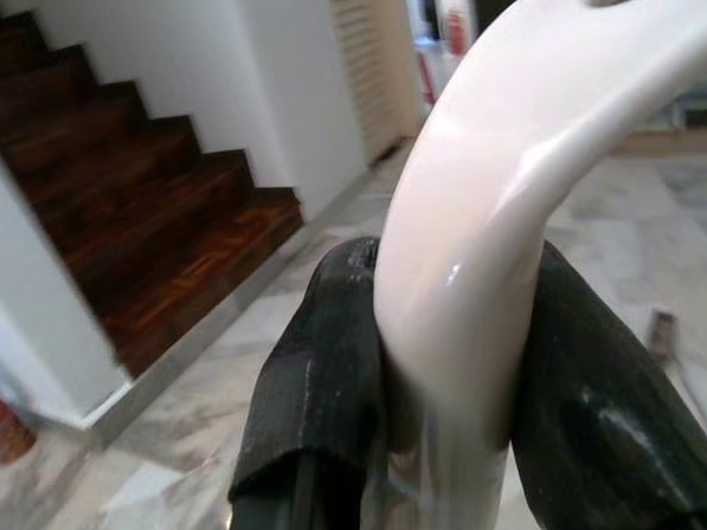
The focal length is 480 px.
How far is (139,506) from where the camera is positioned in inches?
41.67

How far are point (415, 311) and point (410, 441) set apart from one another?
22 millimetres

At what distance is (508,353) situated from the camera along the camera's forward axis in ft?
0.198

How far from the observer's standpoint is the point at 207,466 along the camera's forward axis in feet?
3.613

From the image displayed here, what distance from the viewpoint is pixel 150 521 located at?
1.027 m

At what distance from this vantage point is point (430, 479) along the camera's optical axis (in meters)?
0.072

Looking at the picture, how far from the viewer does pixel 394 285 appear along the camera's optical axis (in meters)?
0.060

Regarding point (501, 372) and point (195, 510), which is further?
point (195, 510)

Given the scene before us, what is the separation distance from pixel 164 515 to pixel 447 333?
1.178 m

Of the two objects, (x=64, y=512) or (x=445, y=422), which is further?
(x=64, y=512)

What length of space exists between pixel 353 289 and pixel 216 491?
3.709ft

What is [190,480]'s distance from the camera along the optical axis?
1.081 metres

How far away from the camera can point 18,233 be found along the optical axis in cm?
99.4

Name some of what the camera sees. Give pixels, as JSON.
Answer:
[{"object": "dustpan handle", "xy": [503, 174]}]

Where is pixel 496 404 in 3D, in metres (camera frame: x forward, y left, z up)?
(0.065, -0.019, -0.019)

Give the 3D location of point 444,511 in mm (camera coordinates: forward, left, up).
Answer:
(78, -15, -40)

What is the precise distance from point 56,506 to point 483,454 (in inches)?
52.68
